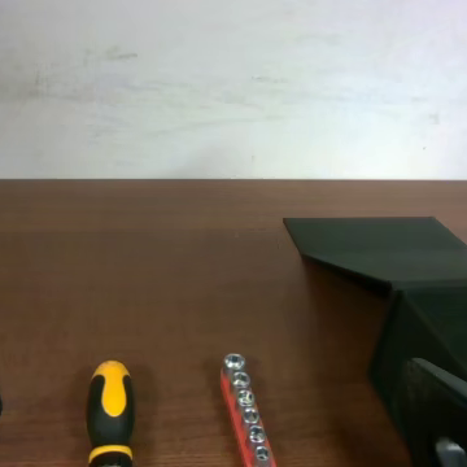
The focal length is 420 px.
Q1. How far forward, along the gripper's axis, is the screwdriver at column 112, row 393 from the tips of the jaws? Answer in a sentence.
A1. Projected onto the approach axis, the distance from the fingertips to the screwdriver at column 112, row 393 comes to 11.7 cm.

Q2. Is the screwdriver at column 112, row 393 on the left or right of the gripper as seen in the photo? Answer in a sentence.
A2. Aligning the TCP with the screwdriver at column 112, row 393 requires a shift to the left.

